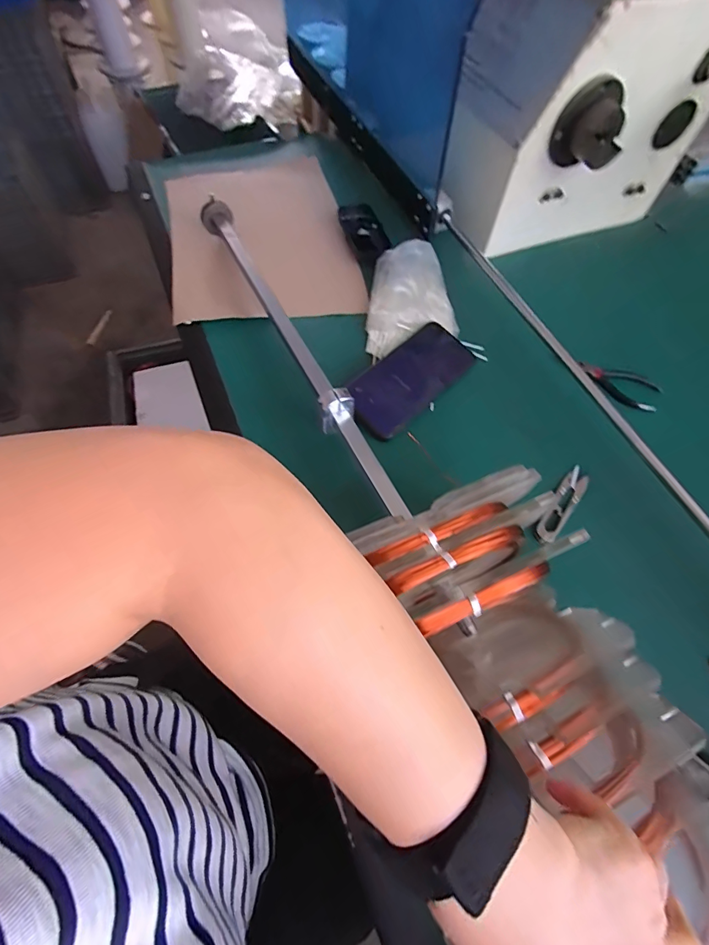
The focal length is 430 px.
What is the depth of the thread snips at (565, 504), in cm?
43.0
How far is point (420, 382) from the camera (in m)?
0.477
